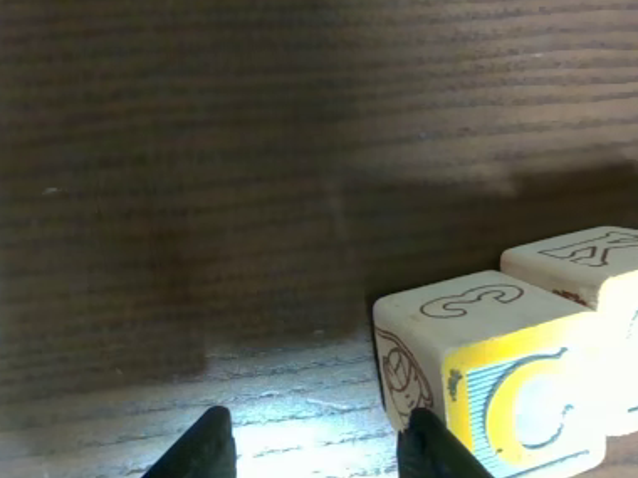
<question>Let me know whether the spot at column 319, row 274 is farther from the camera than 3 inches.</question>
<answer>yes</answer>
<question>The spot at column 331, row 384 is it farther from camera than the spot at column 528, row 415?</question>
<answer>yes</answer>
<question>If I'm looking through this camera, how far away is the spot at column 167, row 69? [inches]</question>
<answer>4.0</answer>
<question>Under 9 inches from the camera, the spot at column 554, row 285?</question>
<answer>yes</answer>
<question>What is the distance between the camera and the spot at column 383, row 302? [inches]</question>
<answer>4.4</answer>
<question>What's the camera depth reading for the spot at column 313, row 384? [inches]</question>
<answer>4.5</answer>
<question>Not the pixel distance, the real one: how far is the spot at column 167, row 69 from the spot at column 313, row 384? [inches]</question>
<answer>2.7</answer>
